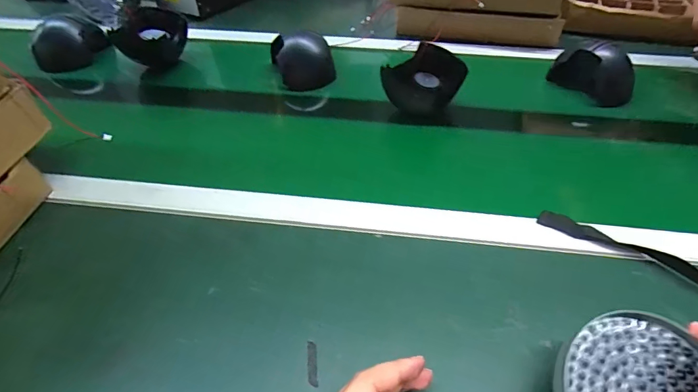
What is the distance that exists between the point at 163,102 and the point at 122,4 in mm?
272

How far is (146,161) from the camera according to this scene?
0.636 meters

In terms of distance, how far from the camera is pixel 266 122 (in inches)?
29.14

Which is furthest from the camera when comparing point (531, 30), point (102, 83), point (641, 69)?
point (102, 83)

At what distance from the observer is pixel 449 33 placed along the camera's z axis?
710 mm

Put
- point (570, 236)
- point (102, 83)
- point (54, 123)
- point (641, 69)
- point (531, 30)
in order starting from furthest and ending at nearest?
point (102, 83)
point (531, 30)
point (641, 69)
point (54, 123)
point (570, 236)

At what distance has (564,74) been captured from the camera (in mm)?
608

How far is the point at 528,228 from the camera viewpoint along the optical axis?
41.8 centimetres

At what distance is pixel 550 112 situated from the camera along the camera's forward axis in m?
0.646

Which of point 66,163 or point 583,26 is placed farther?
point 583,26

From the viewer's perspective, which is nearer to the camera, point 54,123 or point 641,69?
point 54,123

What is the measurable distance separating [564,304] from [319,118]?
0.550 meters

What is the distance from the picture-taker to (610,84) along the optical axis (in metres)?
0.575

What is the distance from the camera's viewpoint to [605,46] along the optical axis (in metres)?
0.589

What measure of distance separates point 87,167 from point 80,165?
0.51 inches

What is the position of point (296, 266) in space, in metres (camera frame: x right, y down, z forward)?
(-0.054, 0.075, 0.417)

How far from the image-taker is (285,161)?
0.776 m

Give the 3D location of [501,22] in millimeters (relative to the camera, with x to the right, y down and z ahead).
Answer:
(270, -304, 689)

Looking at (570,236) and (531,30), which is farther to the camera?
(531,30)

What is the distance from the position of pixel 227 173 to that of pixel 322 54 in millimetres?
274

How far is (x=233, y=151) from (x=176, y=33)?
20.8 cm

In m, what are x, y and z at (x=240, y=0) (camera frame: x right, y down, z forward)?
(-0.233, -0.426, 0.901)

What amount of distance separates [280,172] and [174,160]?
184 millimetres
